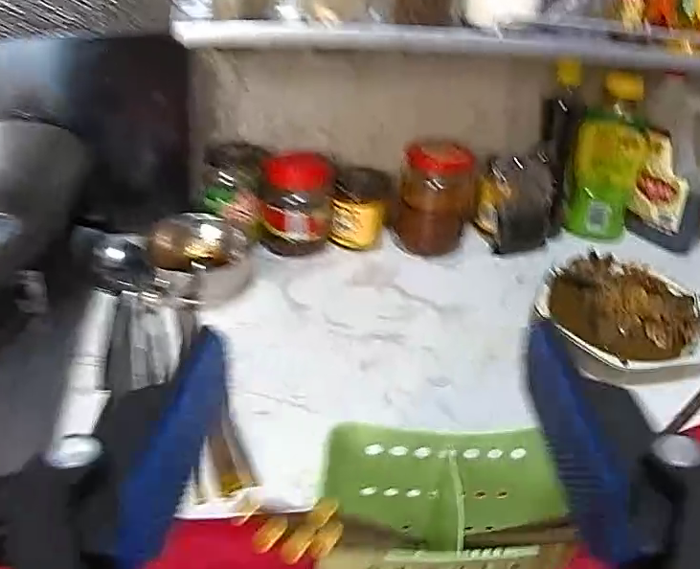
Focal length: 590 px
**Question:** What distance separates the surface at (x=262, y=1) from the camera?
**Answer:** approx. 54 cm

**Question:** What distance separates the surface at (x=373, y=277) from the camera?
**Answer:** approx. 70 cm

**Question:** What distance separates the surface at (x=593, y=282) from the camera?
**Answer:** approx. 64 cm

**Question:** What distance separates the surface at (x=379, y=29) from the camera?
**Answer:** approx. 53 cm

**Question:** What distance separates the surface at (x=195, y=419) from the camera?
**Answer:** approx. 11 cm

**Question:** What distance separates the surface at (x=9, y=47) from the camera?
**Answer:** approx. 58 cm

